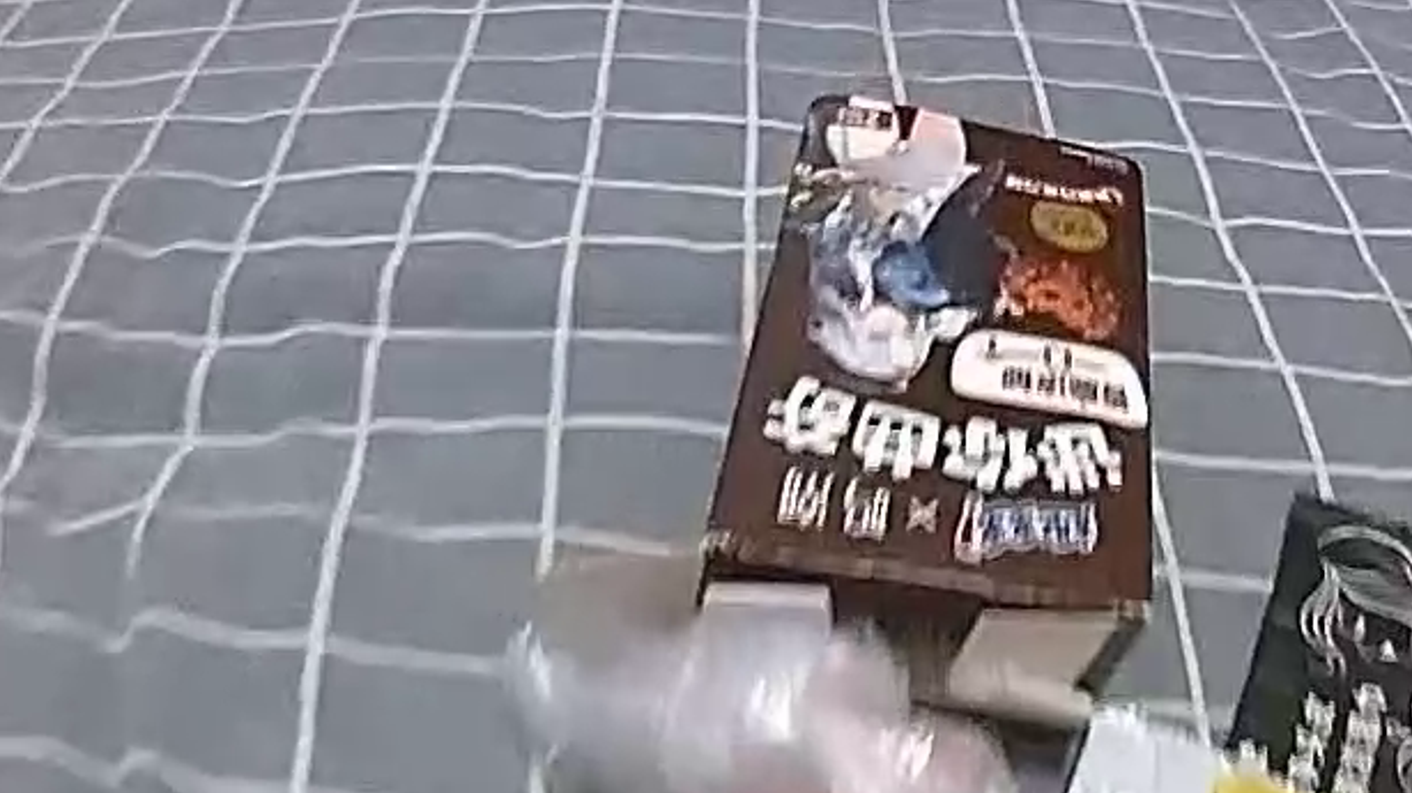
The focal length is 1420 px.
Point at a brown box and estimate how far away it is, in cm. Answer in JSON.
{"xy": [937, 447], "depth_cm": 29.2}
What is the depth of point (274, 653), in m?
0.297
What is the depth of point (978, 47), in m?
0.487
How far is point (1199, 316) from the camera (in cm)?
38.9
